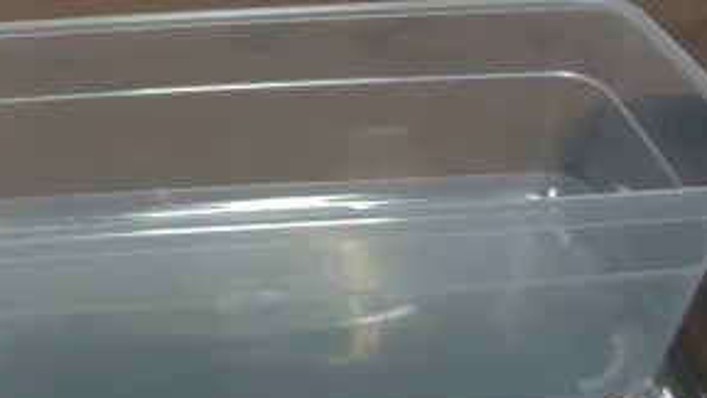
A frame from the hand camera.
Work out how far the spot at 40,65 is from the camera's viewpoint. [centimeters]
31.3 cm
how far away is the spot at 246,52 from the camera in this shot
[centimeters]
32.2 cm
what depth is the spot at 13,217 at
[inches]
14.0 in
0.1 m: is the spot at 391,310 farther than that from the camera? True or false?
True
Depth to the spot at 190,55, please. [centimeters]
31.9 cm
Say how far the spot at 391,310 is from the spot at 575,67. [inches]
5.8 in
